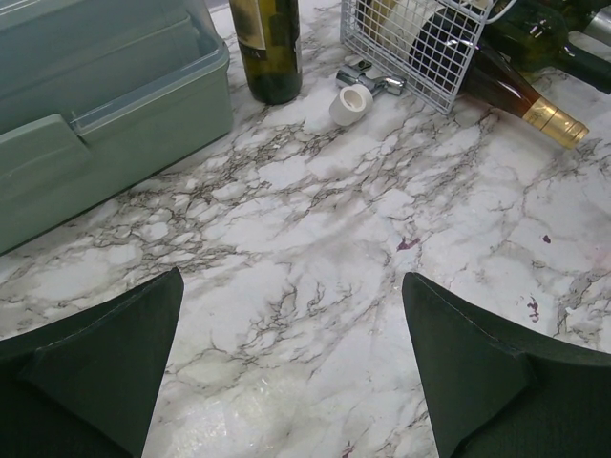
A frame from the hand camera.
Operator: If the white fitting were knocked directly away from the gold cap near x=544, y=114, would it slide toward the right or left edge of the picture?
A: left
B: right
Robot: A
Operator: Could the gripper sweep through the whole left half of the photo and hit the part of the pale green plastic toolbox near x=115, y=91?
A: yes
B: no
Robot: A
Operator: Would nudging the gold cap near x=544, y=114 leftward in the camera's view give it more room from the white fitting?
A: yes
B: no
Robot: B
